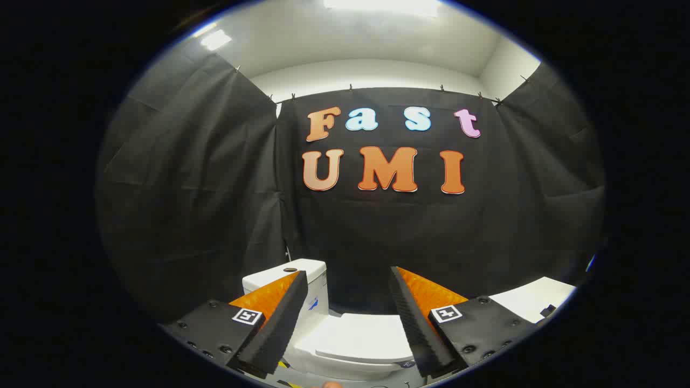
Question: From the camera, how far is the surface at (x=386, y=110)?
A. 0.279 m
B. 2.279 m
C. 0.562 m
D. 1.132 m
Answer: D.

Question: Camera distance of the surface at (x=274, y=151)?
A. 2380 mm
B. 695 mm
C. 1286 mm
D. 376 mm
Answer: C.

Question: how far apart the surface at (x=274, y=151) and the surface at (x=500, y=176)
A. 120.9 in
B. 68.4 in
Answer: B.

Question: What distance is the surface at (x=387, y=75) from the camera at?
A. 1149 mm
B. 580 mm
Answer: A.

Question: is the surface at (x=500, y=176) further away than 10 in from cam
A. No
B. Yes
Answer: B.

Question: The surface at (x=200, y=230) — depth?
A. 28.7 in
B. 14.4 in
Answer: A.

